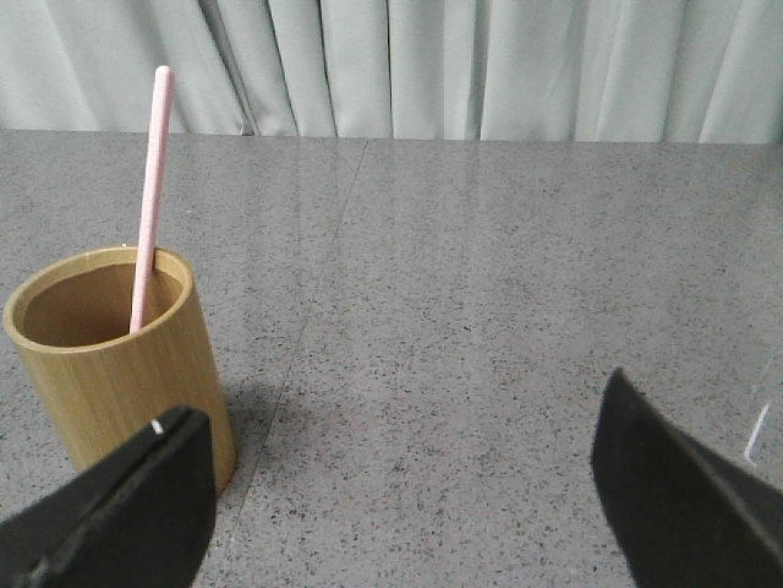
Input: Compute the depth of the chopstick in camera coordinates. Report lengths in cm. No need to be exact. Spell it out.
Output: thirty centimetres
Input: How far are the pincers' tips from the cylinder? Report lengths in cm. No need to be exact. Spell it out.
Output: nineteen centimetres
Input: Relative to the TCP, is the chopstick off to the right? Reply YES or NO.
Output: NO
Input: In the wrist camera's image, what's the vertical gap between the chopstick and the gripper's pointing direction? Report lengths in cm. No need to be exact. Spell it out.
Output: one centimetre up
